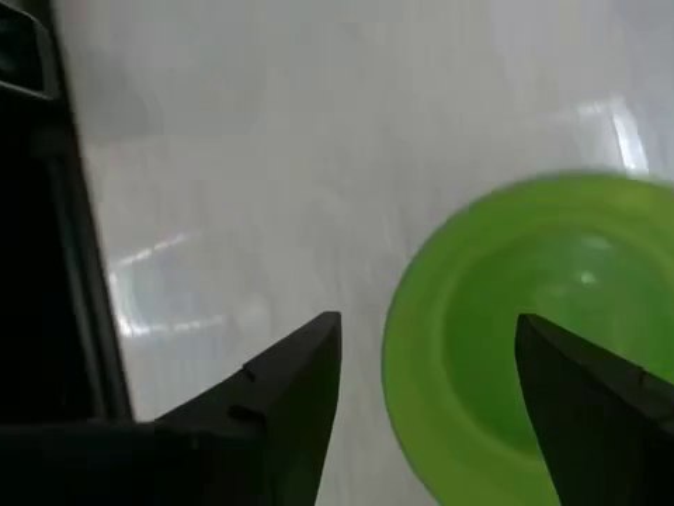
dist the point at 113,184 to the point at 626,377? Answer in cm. Roughly 25.5 centimeters in a straight line.
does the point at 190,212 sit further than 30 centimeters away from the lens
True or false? false
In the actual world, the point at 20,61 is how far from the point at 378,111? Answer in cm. That's roughly 19.1 centimeters.
